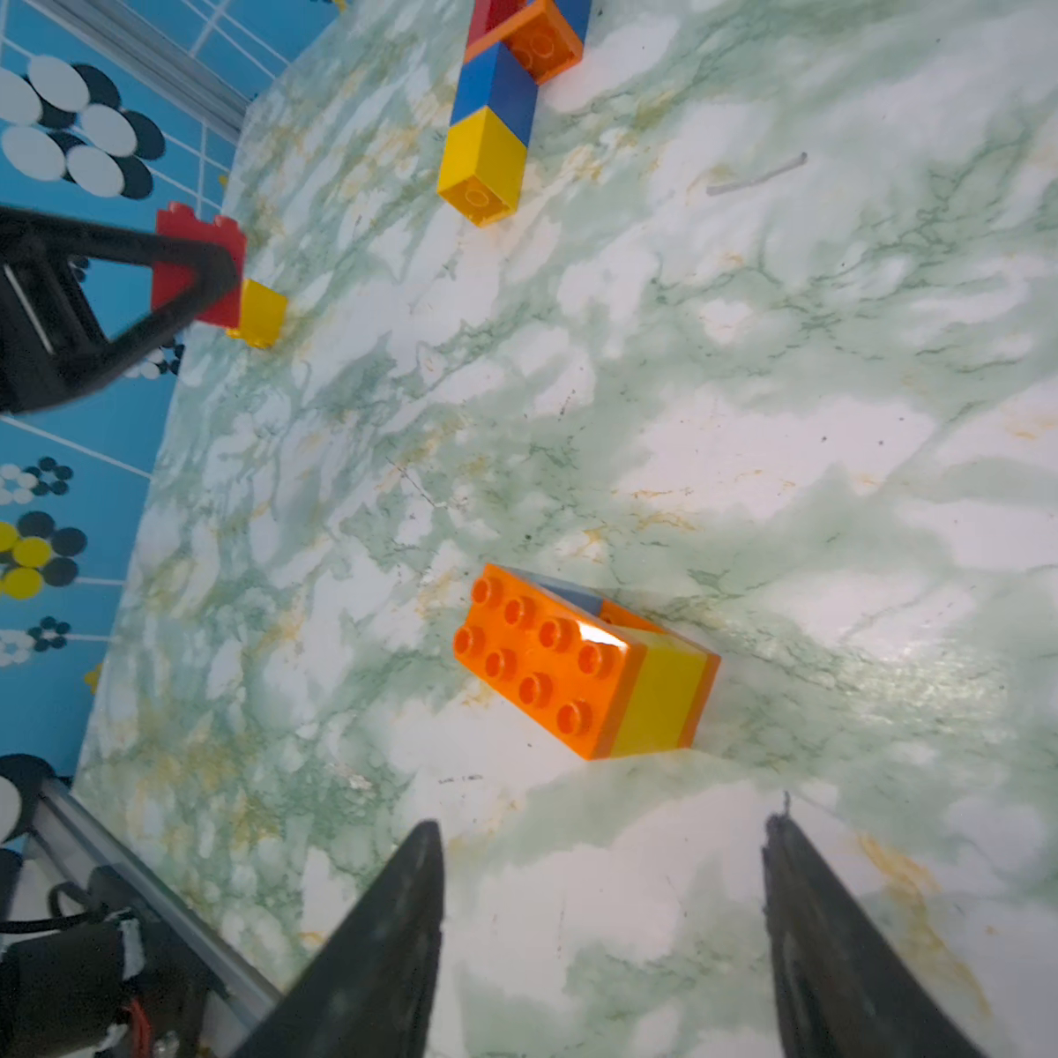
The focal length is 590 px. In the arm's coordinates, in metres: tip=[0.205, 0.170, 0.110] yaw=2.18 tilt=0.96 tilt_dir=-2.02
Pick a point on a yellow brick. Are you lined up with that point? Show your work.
Yellow brick: at (480, 182)
Where the gripper would land if it went straight down: (803, 804)
Gap right in the image ≈ -0.128 m
Gap up in the image ≈ 0.271 m
Image right, in the arm's axes = (cos(yaw), sin(yaw)) = (cos(2.18), sin(2.18)) = (-0.572, 0.820)
Image up, in the arm's axes = (-sin(yaw), cos(yaw)) = (-0.820, -0.572)
Move = gap right × image right + gap up × image up = -0.128 × (-0.572, 0.820) + 0.271 × (-0.820, -0.572) = (-0.149, -0.260) m
New position = tip + move = (0.205, 0.170) + (-0.149, -0.260) = (0.056, -0.090) m
Length of the move = √((-0.149)² + (-0.260)²) = 0.300 m
Lined up (within 0.02 m)? 0.300 ≥ 0.02, so no
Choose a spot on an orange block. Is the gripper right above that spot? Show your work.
Orange block: at (556, 49)
Where the gripper would land if it went straight down: (803, 804)
Gap right in the image ≈ -0.089 m
Gap up in the image ≈ 0.341 m
Image right, in the arm's axes = (cos(yaw), sin(yaw)) = (cos(2.18), sin(2.18)) = (-0.572, 0.820)
Image up, in the arm's axes = (-sin(yaw), cos(yaw)) = (-0.820, -0.572)
Move = gap right × image right + gap up × image up = -0.089 × (-0.572, 0.820) + 0.341 × (-0.820, -0.572) = (-0.229, -0.268) m
New position = tip + move = (0.205, 0.170) + (-0.229, -0.268) = (-0.024, -0.098) m
Length of the move = √((-0.229)² + (-0.268)²) = 0.353 m
Lined up (within 0.02 m)? 0.353 ≥ 0.02, so no
